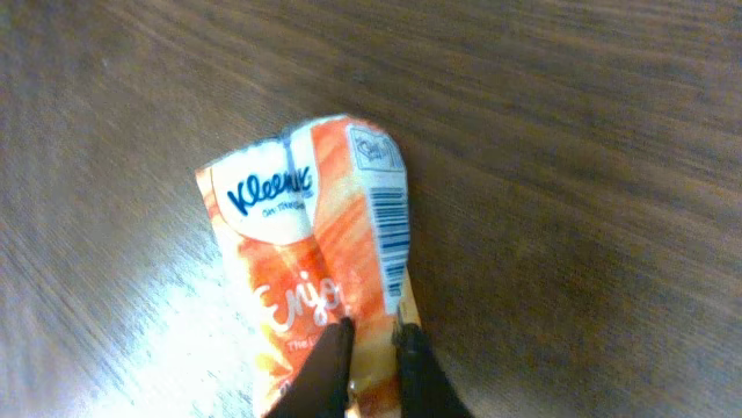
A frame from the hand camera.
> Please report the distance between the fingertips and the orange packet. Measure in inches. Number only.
1.6
